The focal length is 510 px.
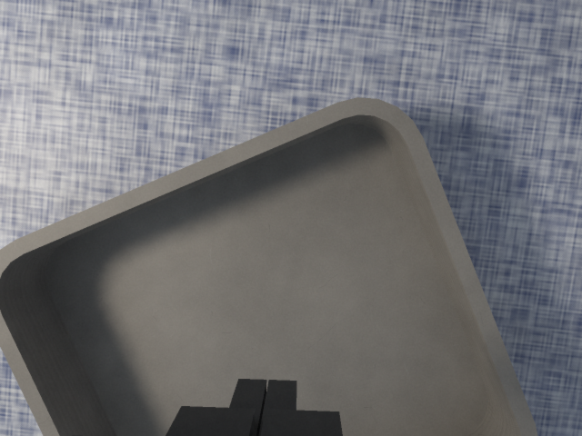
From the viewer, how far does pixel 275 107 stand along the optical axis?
0.901 ft

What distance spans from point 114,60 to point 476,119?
19.9cm

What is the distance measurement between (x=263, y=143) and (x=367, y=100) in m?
0.05

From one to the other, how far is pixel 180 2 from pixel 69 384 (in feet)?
0.70

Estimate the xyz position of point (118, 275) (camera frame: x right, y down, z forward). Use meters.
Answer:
(-0.096, 0.032, 0.283)

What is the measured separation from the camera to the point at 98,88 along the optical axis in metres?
0.28

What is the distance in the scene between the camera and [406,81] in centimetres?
27.1

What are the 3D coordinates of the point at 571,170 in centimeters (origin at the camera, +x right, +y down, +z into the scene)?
(15.2, -2.6, 27.4)

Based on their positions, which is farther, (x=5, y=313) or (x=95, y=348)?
(x=95, y=348)

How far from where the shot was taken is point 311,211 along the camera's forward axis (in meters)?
0.28

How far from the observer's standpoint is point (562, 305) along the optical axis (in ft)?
0.92

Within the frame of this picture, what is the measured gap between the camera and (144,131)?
0.28 metres

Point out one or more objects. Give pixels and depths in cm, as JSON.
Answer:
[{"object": "tray", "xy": [265, 292], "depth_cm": 28.2}]

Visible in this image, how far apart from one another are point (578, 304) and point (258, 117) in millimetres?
205

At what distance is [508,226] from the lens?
27.8cm

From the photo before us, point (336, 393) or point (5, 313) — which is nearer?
point (5, 313)

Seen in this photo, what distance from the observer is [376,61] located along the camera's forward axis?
10.66 inches
